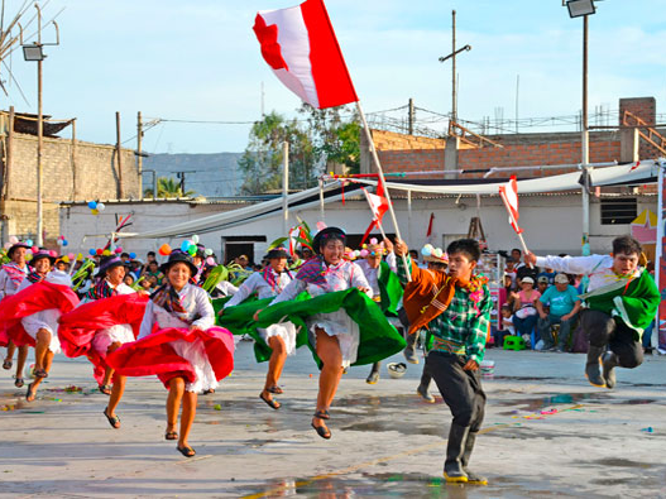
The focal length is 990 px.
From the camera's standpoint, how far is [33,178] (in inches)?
1452

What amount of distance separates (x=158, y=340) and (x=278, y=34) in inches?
107

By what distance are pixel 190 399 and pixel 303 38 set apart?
3.08 metres

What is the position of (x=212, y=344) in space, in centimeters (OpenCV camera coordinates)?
(-89, 70, 732)

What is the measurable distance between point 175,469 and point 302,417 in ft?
8.12

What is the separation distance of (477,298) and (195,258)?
7.54 metres

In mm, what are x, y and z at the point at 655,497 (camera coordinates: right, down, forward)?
(1860, 1430, 5750)

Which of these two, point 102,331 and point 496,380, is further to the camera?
point 496,380

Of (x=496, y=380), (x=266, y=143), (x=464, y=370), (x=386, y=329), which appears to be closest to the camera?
(x=464, y=370)

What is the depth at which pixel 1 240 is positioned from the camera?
35123 mm

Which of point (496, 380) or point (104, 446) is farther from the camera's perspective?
point (496, 380)

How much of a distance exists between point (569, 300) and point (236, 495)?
1117 cm

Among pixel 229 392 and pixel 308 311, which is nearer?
pixel 308 311

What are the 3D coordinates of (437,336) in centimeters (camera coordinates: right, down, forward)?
(69, 57, 650)

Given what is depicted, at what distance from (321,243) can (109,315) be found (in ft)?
8.81

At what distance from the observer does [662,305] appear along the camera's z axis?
49.8 feet

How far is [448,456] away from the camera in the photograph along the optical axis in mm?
6166

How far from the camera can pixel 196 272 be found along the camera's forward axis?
8.13 meters

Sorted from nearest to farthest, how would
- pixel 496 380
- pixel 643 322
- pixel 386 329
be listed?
pixel 386 329 < pixel 643 322 < pixel 496 380

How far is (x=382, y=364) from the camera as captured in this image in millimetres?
14053

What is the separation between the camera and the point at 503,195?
36.4 feet

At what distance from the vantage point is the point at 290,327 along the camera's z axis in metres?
9.72

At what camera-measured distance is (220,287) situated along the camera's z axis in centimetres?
1339
